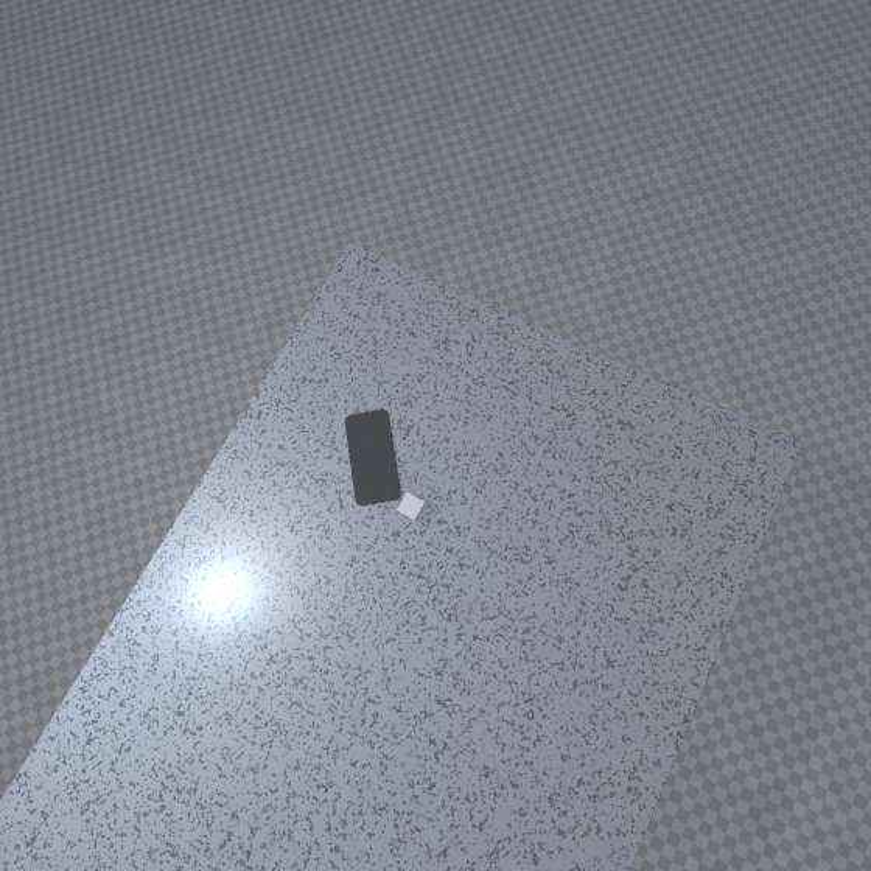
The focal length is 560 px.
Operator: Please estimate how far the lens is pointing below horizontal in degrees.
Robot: 75
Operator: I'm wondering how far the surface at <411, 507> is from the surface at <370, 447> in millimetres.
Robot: 124
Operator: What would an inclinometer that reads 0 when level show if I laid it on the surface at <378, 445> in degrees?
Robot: 0
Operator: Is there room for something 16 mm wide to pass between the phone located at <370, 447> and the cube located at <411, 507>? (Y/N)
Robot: N
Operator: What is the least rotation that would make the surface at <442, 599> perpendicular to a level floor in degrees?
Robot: 90
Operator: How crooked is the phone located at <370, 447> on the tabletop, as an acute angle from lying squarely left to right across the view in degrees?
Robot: 80
